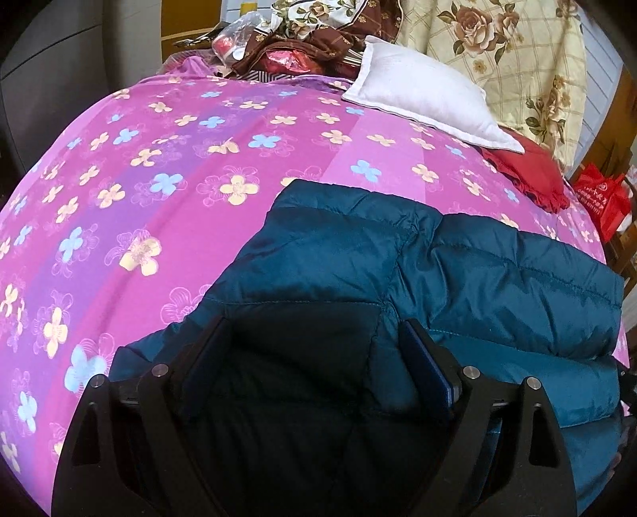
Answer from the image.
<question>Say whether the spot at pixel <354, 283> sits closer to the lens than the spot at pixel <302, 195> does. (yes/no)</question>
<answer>yes</answer>
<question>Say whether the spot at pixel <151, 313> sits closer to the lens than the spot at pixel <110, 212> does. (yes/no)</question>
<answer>yes</answer>
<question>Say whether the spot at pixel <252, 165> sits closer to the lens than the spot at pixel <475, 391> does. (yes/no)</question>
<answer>no</answer>
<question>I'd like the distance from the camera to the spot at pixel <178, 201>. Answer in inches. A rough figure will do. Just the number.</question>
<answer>8</answer>
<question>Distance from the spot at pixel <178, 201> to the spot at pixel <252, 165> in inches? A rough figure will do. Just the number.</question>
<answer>3</answer>
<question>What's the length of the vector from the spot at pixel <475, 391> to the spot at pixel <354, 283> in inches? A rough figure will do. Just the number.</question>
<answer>3</answer>
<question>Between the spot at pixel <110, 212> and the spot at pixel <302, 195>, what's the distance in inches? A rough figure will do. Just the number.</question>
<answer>7</answer>
